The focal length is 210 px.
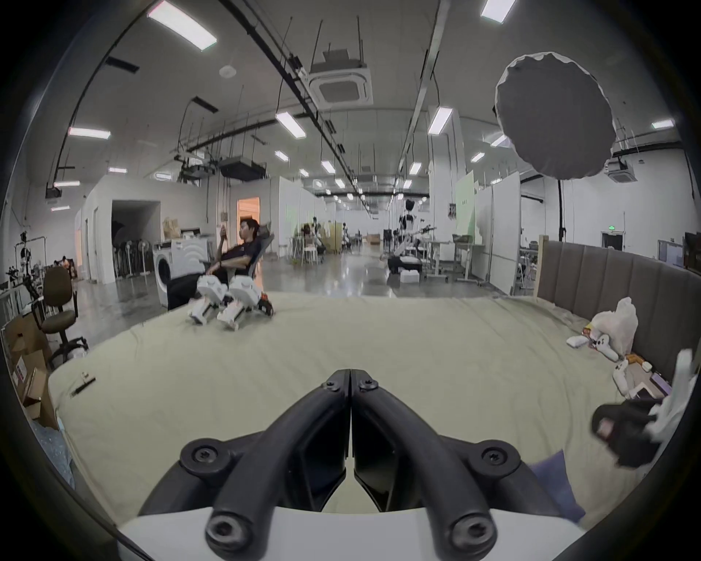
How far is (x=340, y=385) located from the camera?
3.41 inches

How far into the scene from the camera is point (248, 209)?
6.454 metres

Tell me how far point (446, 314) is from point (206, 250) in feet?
8.742

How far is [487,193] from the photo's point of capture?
2902mm

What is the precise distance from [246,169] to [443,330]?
23.601 ft

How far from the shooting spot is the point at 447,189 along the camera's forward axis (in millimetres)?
5109

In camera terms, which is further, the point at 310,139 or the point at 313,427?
the point at 310,139

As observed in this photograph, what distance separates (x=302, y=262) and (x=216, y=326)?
506.7cm

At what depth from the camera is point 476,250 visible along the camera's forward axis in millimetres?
3604

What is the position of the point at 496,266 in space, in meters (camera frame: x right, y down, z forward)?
(2.308, -0.233, 2.757)

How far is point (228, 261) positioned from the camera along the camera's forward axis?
140.6cm

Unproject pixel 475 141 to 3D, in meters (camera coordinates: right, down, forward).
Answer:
(4.028, -4.547, 4.913)

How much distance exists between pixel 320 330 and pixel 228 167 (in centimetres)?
703.7

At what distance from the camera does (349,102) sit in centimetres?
269.9

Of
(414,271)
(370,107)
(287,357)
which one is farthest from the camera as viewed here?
(370,107)

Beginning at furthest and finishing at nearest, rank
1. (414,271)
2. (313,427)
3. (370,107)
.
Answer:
(370,107) → (414,271) → (313,427)

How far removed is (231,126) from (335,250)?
533.2cm

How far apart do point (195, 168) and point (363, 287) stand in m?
6.891

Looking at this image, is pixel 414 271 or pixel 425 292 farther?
pixel 414 271

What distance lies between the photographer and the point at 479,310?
80.8cm

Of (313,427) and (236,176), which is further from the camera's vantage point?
(236,176)

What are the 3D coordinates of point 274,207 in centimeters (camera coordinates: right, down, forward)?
(-253.9, -244.8, 632.2)

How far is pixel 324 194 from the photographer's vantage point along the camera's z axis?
6972 millimetres
